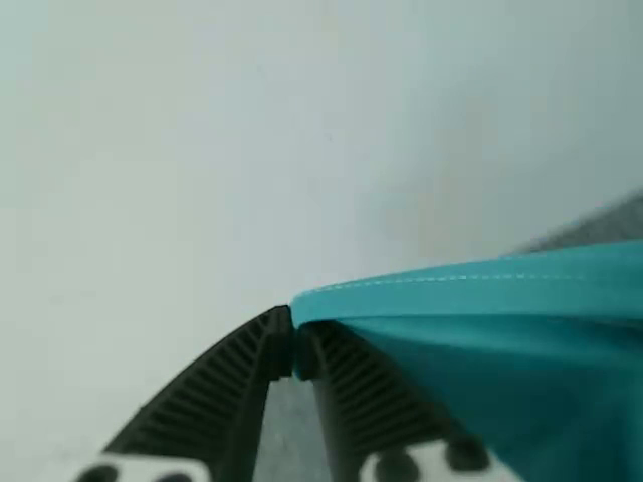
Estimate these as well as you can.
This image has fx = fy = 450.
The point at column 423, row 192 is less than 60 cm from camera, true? yes
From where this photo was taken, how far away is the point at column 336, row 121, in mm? about 337 mm
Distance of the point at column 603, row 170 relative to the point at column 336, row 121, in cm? about 21.5 cm
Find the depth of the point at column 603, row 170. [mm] about 359 mm
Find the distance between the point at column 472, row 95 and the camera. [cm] about 34.2 cm
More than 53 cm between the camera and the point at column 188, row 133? no
